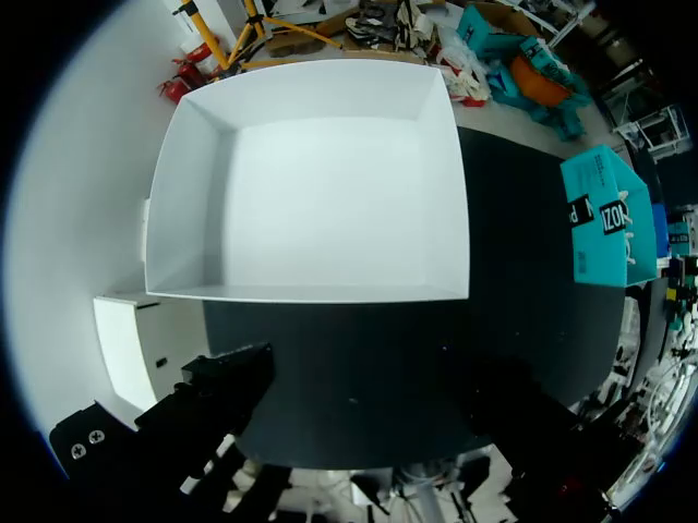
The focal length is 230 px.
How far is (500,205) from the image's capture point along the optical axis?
348 mm

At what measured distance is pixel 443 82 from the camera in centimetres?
20.8

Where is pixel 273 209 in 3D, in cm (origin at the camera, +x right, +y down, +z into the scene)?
(-13.6, -9.5, 33.8)

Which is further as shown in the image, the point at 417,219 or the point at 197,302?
the point at 197,302

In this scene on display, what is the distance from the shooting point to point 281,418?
1.135 ft

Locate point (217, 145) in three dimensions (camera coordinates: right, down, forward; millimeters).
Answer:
(-269, -237, 329)

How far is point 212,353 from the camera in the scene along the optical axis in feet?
1.117

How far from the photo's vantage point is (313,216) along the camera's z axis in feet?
1.114

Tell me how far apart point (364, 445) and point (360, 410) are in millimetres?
94

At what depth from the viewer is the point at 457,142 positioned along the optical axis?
0.204 metres

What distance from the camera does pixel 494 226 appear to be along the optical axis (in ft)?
1.144

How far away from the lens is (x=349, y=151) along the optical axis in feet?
1.111

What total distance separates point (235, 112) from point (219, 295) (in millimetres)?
309

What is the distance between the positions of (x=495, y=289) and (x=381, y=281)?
0.205m

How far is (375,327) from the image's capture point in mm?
346

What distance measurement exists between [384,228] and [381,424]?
345mm

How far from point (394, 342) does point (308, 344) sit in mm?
136

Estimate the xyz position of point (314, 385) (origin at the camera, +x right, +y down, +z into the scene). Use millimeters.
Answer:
(-74, 193, 346)

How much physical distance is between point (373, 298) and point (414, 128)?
0.308 metres
